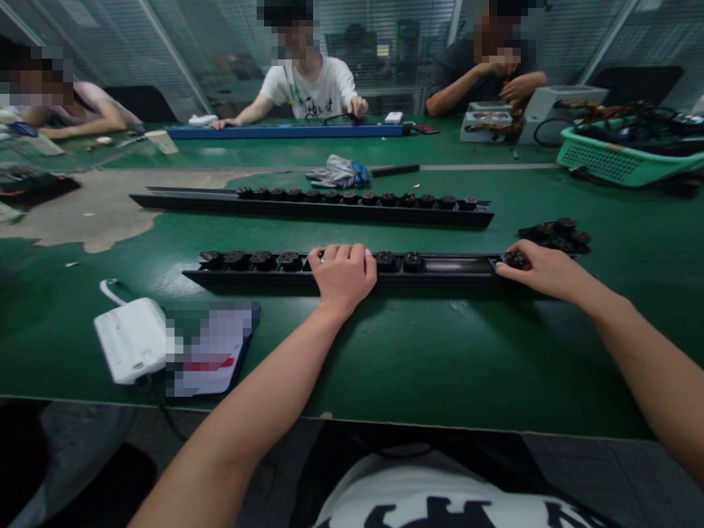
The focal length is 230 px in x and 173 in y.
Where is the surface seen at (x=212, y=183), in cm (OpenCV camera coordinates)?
(-42.3, -32.7, 76.4)

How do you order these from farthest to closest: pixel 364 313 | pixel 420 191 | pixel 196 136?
pixel 196 136 → pixel 420 191 → pixel 364 313

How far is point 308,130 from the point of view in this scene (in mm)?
987

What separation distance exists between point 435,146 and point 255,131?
741 millimetres

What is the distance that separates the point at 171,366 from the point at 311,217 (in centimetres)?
41.5

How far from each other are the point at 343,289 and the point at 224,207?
48.8 centimetres

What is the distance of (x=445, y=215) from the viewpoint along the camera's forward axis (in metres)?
0.484

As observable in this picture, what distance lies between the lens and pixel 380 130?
0.955 m

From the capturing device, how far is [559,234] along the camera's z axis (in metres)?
0.390

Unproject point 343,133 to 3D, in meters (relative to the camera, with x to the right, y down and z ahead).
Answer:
(-0.031, -0.709, 0.984)

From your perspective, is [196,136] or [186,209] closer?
[186,209]

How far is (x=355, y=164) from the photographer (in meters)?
0.694

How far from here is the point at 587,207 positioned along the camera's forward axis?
1.561ft

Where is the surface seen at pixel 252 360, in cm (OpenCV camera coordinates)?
(-12.8, 16.7, 30.5)

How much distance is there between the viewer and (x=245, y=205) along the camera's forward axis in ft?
2.010

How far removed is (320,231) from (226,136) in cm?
92.9

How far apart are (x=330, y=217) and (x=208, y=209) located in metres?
0.319

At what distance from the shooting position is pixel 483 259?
363 millimetres

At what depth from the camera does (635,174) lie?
49.5cm

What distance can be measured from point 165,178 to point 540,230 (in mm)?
1068

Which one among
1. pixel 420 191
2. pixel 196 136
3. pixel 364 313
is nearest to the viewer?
pixel 364 313

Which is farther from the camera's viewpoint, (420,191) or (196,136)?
(196,136)

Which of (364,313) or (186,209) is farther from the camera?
(186,209)
